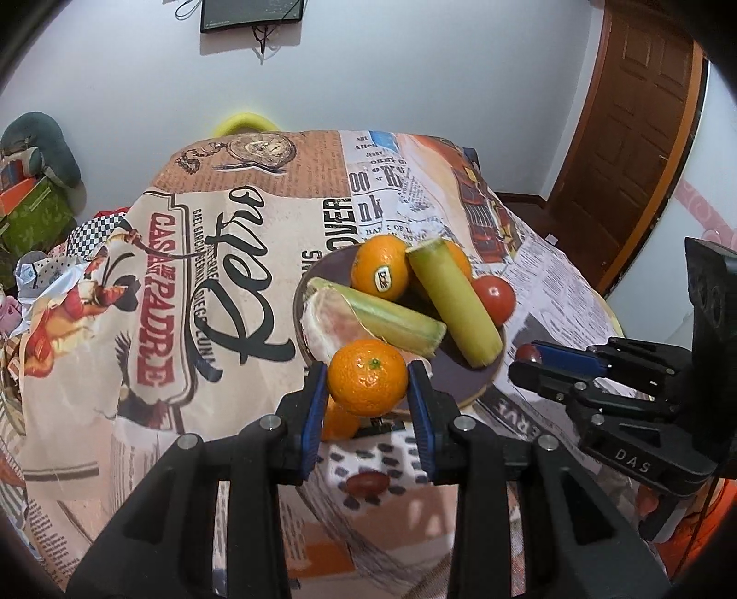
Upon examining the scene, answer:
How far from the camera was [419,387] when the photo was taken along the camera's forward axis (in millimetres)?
95

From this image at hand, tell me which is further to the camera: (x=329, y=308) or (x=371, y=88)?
(x=371, y=88)

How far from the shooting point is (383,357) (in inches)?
4.22

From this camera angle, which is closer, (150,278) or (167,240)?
(150,278)

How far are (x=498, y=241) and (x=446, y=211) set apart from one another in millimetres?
89

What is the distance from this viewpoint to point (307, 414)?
0.260 ft

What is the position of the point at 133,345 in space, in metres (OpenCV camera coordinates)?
(-0.197, 0.041, 0.173)

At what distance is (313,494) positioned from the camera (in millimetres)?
149

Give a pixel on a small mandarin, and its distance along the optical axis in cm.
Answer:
[367,377], 10.2 cm

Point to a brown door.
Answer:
[645, 115]

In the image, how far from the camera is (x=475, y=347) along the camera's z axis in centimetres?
21.1

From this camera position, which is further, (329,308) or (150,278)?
(150,278)

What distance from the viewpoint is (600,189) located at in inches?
52.73

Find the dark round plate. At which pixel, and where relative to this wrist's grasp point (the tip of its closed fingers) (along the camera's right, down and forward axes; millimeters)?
[465,378], offset (79, 32, 85)

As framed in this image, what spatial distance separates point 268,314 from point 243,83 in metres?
1.139

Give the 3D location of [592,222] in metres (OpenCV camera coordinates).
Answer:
(1.564, -0.522, 1.481)

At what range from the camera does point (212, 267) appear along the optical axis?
0.257 m

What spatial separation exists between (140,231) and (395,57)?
1255mm

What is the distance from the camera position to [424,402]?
8.7cm

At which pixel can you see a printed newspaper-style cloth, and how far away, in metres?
(207,286), 0.242 metres

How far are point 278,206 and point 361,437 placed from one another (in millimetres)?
314
